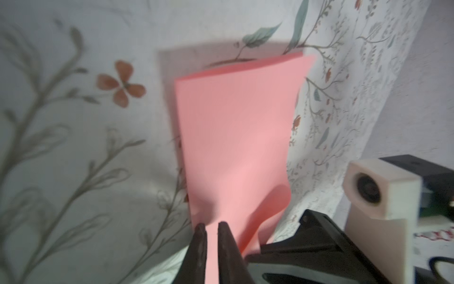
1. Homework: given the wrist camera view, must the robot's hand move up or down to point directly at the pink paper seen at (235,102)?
Up.
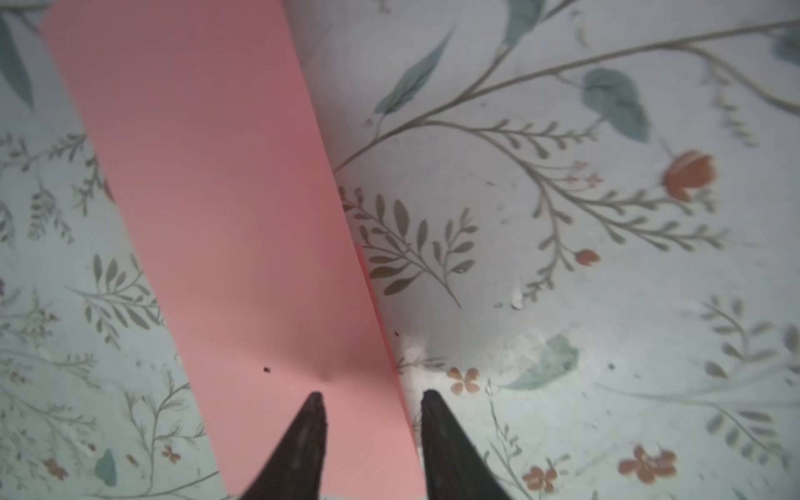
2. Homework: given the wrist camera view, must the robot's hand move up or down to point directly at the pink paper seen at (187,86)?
Up.
